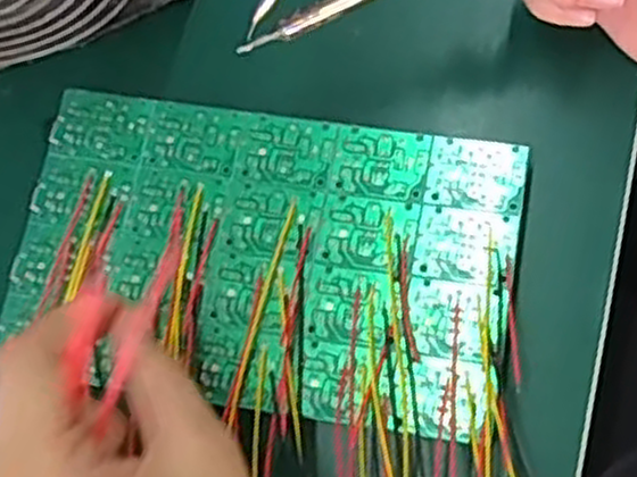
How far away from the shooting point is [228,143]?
331 mm

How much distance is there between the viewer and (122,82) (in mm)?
365

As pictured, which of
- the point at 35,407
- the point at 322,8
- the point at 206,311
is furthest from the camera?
the point at 206,311

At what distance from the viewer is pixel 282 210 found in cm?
32.3

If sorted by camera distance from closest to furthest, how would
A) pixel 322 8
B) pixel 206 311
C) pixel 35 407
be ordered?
pixel 35 407 → pixel 322 8 → pixel 206 311

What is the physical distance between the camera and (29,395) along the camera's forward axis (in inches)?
9.92

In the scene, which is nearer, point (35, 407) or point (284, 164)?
point (35, 407)

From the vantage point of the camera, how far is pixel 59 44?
14.24 inches

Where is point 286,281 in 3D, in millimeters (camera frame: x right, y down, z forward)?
(-10, 14, 318)

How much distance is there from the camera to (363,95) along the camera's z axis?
1.272 ft

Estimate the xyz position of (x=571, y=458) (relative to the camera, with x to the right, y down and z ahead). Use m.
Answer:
(0.089, 0.076, 0.307)

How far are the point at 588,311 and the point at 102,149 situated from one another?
189 millimetres

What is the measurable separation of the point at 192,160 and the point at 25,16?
0.081m

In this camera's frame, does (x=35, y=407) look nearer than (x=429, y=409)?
Yes

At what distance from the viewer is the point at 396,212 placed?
1.027ft

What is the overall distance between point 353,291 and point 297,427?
0.048 m

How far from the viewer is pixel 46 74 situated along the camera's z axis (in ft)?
1.201

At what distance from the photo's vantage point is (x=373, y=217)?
1.033 feet

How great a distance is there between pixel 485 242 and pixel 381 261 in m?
0.037

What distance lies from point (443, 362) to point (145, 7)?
0.186 meters

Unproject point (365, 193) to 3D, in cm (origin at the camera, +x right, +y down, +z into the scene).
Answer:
(1.8, -1.6, 31.7)
